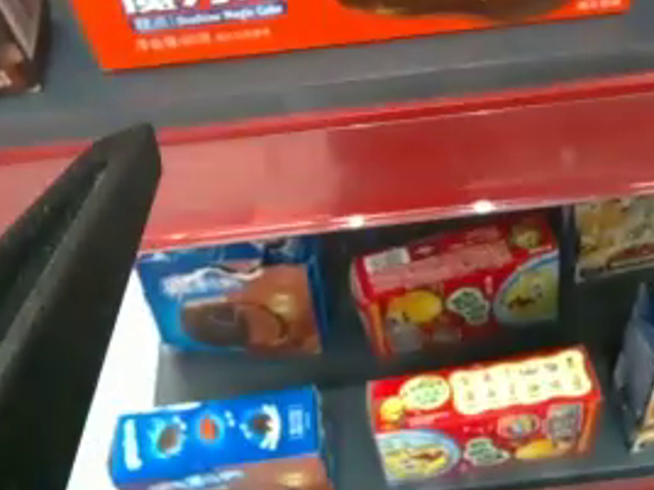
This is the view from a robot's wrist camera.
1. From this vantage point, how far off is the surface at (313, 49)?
Looks like 21.7 cm.
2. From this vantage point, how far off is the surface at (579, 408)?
Looks like 47.6 cm.
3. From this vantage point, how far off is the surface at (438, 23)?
Looks like 21.1 cm.
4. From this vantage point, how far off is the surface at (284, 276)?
Looks like 51.5 cm.
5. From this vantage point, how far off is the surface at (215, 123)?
Looks like 21.7 cm.
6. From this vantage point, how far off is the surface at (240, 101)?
Looks like 21.5 cm.
